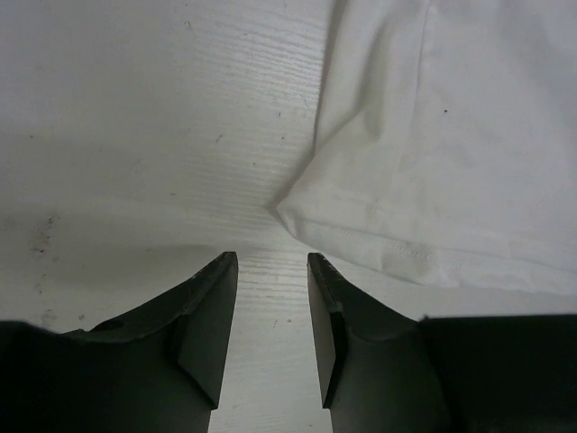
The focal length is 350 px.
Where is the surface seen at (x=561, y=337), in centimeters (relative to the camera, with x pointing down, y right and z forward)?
(1.1, 2.6, 3.2)

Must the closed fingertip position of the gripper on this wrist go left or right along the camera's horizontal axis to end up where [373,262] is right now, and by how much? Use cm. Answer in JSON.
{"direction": "right", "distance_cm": 5.7}

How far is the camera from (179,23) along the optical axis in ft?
0.451

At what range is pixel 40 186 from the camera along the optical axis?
13.8 centimetres

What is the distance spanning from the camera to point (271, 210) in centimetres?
17.1

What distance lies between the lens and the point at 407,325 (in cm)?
7.1

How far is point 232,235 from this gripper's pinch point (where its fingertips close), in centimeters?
2.8

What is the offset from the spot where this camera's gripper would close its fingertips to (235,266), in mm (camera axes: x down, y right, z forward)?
(3, -15, 1)

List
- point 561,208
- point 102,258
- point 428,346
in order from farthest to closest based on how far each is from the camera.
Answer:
point 561,208
point 102,258
point 428,346

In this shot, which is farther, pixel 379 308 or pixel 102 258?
pixel 102 258

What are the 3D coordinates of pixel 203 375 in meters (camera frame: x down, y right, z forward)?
(0.040, -0.021, 0.091)

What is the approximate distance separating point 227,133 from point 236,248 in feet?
0.178

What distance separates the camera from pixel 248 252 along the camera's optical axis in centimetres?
17.3

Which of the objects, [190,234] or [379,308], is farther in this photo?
[190,234]

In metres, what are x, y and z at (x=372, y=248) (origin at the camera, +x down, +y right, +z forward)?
(0.015, 0.051, 0.196)

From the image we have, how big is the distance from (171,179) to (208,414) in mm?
94

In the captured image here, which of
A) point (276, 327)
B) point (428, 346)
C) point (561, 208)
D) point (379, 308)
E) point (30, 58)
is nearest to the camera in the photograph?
point (428, 346)

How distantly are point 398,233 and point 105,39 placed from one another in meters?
0.167

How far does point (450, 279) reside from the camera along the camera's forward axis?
22.1 centimetres

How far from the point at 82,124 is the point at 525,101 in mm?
231

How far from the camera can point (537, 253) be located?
0.241 metres

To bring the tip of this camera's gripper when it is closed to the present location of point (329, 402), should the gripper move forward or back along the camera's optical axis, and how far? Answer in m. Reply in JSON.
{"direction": "back", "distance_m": 0.061}

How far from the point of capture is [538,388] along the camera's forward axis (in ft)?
0.097

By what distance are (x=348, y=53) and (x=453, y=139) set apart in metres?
0.078

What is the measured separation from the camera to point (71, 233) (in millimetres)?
146

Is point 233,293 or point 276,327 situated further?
point 276,327

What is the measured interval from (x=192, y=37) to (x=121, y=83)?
0.034m
